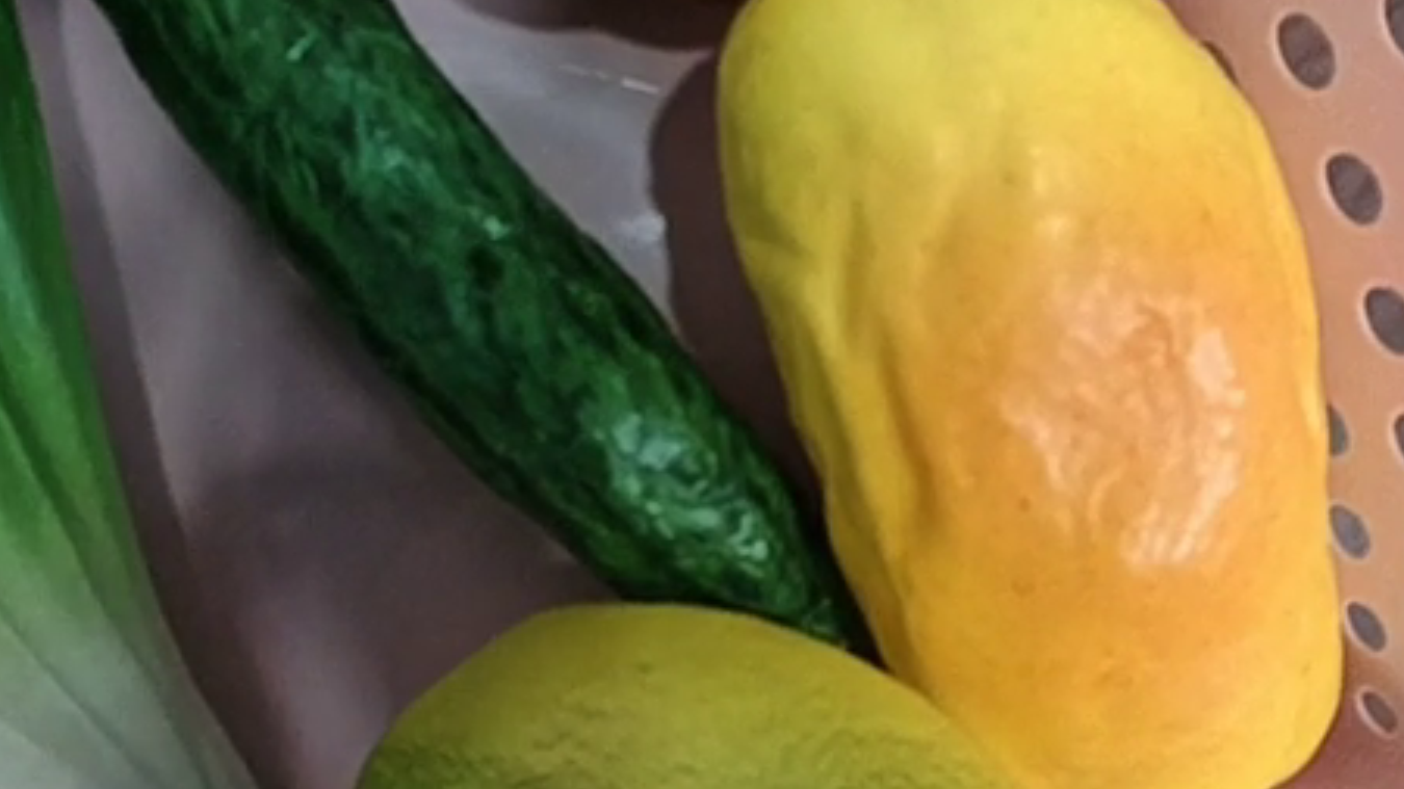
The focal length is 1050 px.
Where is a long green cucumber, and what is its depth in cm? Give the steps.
Location: (544, 369)
Edges: (272, 235), (458, 93)
Apparent size = √((458 - 272)² + (235 - 93)²) = 234 px
True size ≈ 2.5 cm
Depth = focal length × true size / apparent size = 1050 × 2.5 / 234 = 11.2 cm
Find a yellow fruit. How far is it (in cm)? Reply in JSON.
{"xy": [1015, 229], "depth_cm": 8.3}
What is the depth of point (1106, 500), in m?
0.09
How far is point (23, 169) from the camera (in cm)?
9.2
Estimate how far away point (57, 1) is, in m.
0.12
